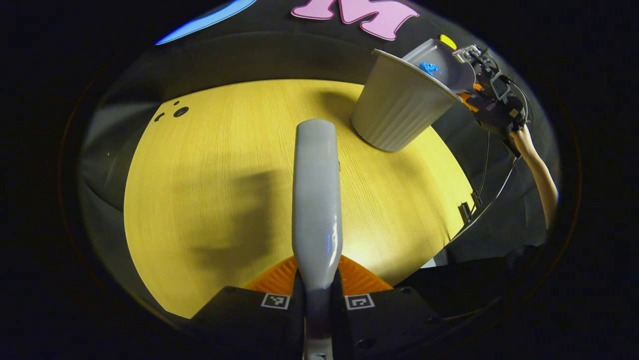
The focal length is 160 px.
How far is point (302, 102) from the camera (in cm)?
40.2
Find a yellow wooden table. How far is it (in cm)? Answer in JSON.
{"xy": [209, 165], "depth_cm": 26.2}
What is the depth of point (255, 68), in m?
0.35
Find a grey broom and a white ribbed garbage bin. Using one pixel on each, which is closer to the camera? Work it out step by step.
Grey broom: at (316, 200), depth: about 11.3 cm
White ribbed garbage bin: at (397, 107), depth: about 25.7 cm
Compare the depths: 11.3 < 25.7
Closer to the camera: grey broom
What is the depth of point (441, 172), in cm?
43.1
